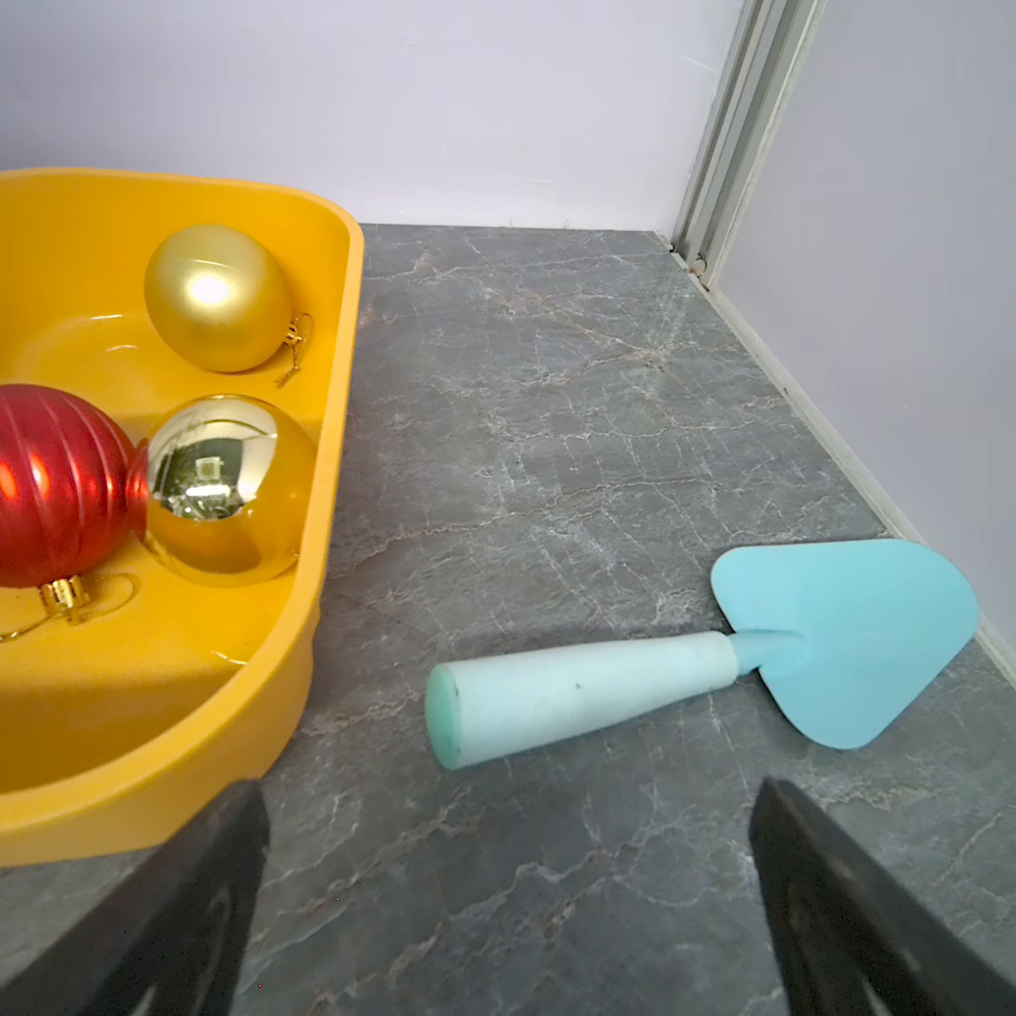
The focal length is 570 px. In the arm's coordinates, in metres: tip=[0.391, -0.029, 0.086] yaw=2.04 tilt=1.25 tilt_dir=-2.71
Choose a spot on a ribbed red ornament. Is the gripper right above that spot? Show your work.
Ribbed red ornament: at (12, 463)
Where the gripper would land: (481, 922)
Error right in the picture: about -0.137 m
Error up in the picture: about 0.085 m
Picture right, in the arm's axes = (cos(yaw), sin(yaw)) = (cos(2.04), sin(2.04)) = (-0.452, 0.892)
Picture up, in the arm's axes = (-sin(yaw), cos(yaw)) = (-0.892, -0.452)
Move = error right * picture right + error up * picture up = -0.137 * (-0.452, 0.892) + 0.085 * (-0.892, -0.452) = (-0.014, -0.161) m
New position = tip + move = (0.391, -0.029) + (-0.014, -0.161) = (0.377, -0.190) m
Distance to move = sqrt((-0.014)^2 + (-0.161)^2) = 0.162 m
Lined up (within 0.02 m)? 0.162 >= 0.02, so no
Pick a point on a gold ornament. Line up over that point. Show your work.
Gold ornament: at (221, 481)
Where the gripper would land: (481, 922)
Error right in the picture: about -0.084 m
Error up in the picture: about 0.089 m
Picture right, in the arm's axes = (cos(yaw), sin(yaw)) = (cos(2.04), sin(2.04)) = (-0.452, 0.892)
Picture up, in the arm's axes = (-sin(yaw), cos(yaw)) = (-0.892, -0.452)
Move = error right * picture right + error up * picture up = -0.084 * (-0.452, 0.892) + 0.089 * (-0.892, -0.452) = (-0.041, -0.115) m
New position = tip + move = (0.391, -0.029) + (-0.041, -0.115) = (0.350, -0.144) m
Distance to move = sqrt((-0.041)^2 + (-0.115)^2) = 0.122 m
Already lined up (within 0.02 m)? 0.122 >= 0.02, so no
